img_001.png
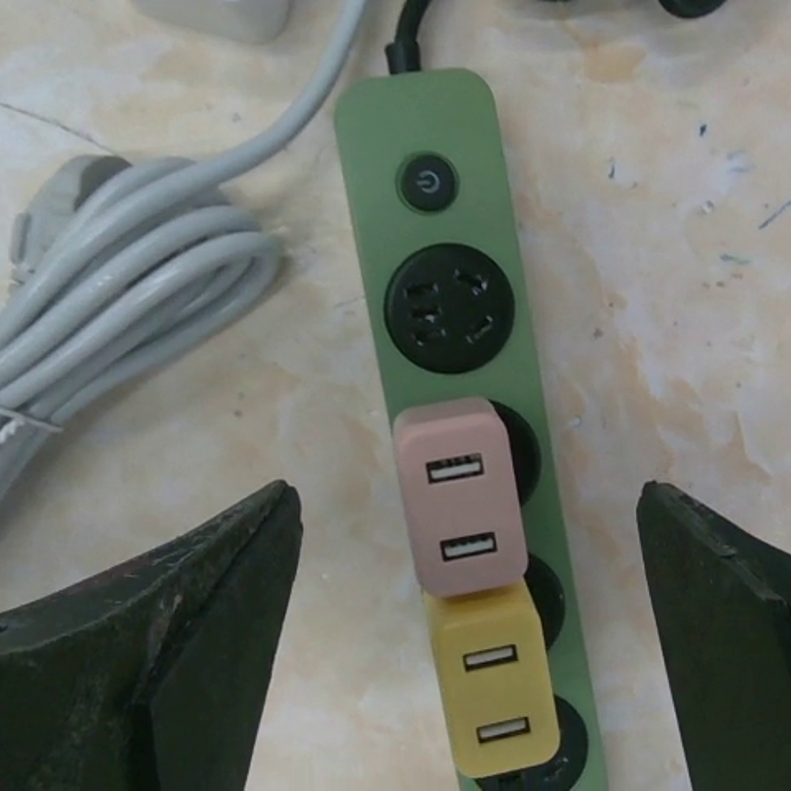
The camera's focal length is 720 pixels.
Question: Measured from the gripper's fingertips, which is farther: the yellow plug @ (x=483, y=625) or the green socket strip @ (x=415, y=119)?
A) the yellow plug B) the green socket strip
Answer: B) the green socket strip

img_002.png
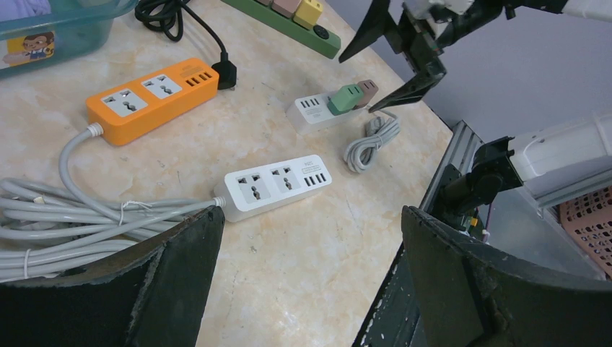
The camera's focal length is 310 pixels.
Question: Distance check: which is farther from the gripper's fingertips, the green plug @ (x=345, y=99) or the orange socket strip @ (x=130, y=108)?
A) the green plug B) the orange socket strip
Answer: A) the green plug

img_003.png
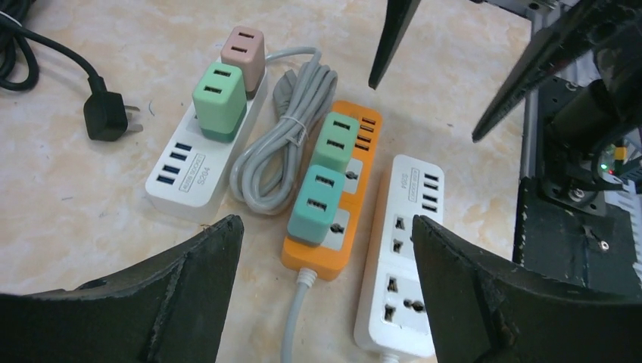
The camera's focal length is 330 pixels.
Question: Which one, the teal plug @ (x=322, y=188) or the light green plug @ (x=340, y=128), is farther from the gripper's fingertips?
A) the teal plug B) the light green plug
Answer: B) the light green plug

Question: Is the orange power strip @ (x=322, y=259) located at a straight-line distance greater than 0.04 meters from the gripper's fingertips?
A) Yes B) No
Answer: A) Yes

